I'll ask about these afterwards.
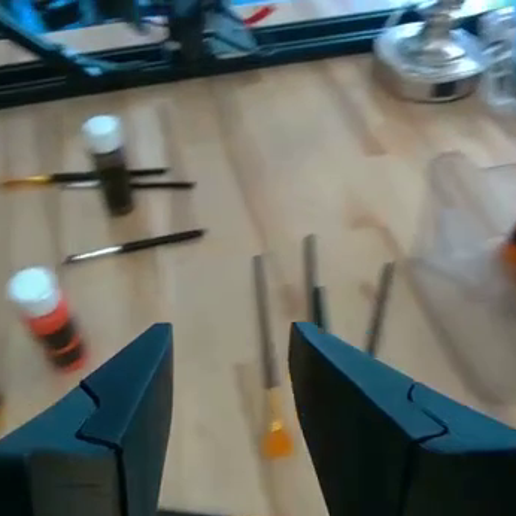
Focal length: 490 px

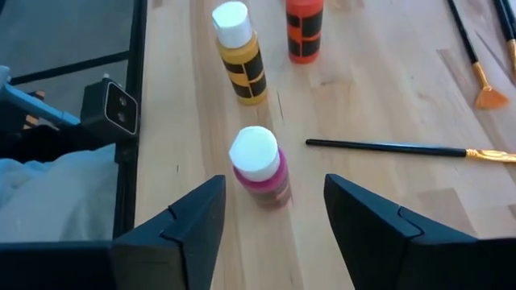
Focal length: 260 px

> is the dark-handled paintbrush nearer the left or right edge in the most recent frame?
Right
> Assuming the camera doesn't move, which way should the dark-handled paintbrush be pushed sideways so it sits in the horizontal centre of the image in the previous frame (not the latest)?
Right
